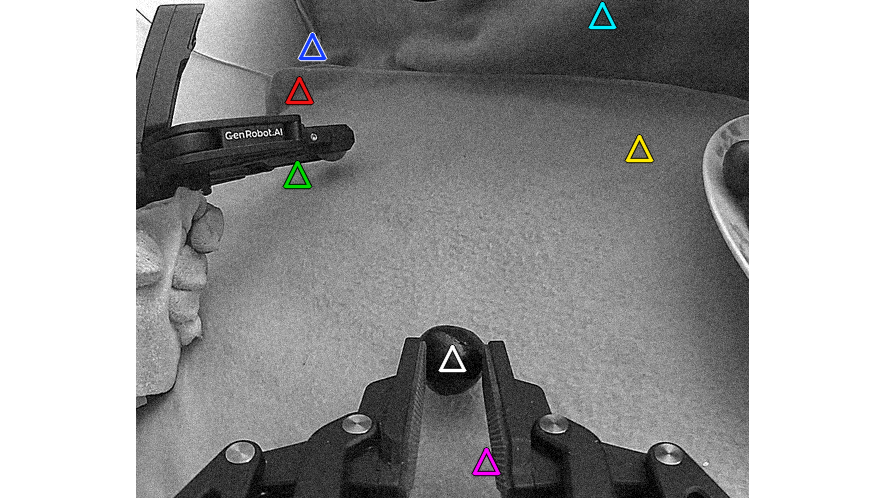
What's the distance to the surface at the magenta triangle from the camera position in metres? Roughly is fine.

0.11

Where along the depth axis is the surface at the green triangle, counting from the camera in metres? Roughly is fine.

0.29

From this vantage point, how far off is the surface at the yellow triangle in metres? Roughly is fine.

0.20

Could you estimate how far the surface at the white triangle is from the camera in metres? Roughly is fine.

0.12

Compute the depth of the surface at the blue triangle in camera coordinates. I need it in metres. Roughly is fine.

0.41

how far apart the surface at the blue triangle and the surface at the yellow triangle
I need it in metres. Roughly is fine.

0.40

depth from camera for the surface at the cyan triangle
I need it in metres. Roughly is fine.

0.20

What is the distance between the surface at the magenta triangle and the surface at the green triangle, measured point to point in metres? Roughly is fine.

0.26

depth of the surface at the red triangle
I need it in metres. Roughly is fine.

0.39

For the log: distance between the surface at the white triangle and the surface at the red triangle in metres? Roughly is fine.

0.38

